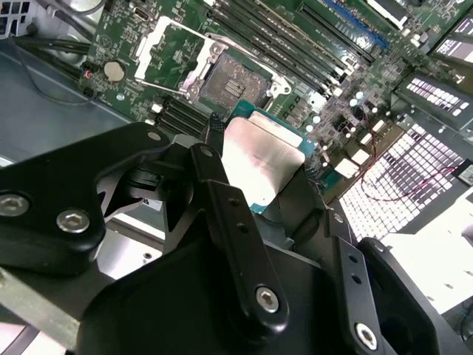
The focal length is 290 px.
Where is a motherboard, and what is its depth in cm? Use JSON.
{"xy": [321, 64], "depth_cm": 29.3}
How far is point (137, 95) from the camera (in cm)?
31.6
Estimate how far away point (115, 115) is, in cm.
32.1
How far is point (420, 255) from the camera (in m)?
0.460
